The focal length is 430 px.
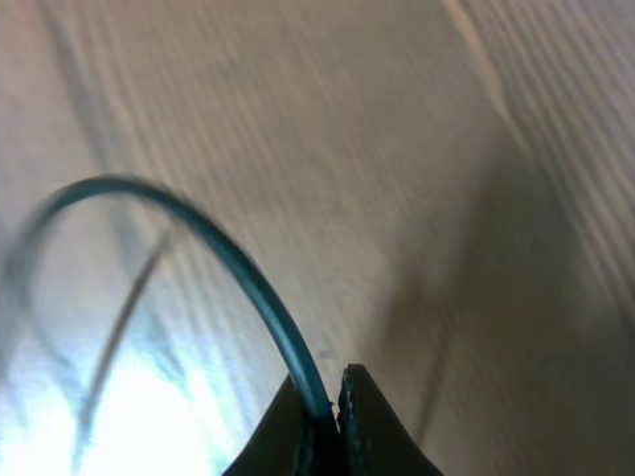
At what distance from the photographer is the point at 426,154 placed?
0.209 metres

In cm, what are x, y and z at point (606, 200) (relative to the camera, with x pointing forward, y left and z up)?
(20.8, -14.3, 1.9)

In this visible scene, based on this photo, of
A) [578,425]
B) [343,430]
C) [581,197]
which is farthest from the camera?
[581,197]

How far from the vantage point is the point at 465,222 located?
0.203m

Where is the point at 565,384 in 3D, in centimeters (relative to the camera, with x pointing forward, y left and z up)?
(19.0, -11.2, -6.6)

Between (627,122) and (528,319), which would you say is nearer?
(528,319)

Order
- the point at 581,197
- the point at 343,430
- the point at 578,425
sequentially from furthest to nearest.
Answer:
the point at 581,197
the point at 578,425
the point at 343,430

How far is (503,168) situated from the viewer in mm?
209

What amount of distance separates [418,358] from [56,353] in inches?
6.23

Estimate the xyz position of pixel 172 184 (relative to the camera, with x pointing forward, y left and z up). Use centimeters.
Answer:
(20.3, 6.8, 2.5)

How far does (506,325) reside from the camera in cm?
19.4

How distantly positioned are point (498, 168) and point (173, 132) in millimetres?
159

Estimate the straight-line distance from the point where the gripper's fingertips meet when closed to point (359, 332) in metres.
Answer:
0.099

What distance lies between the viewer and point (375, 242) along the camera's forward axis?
0.656ft

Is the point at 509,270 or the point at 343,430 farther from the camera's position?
the point at 509,270

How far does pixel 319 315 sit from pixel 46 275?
123mm

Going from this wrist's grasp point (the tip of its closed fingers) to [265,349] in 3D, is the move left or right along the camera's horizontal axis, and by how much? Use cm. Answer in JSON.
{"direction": "left", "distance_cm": 2.4}

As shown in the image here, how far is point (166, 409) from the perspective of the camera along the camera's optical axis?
18.3cm

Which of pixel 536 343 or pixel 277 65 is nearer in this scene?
pixel 536 343

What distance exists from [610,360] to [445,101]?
0.145m

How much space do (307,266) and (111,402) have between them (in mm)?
102

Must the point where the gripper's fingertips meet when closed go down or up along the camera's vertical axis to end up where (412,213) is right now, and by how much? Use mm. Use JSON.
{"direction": "up", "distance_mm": 46}

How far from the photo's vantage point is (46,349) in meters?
0.187

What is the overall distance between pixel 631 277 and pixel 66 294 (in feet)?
0.858

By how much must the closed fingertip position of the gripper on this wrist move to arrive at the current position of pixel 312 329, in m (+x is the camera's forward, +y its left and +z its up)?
(0.096, 0.003, -0.007)

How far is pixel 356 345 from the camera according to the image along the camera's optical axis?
19.1 centimetres

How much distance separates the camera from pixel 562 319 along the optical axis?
195 millimetres
